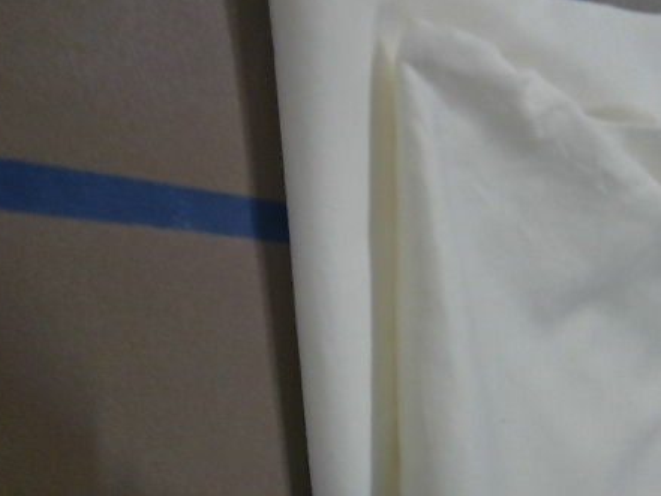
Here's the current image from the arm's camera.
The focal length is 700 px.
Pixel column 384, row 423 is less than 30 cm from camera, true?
yes
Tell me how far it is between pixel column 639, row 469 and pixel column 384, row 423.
13.9 cm
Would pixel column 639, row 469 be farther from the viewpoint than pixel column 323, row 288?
yes
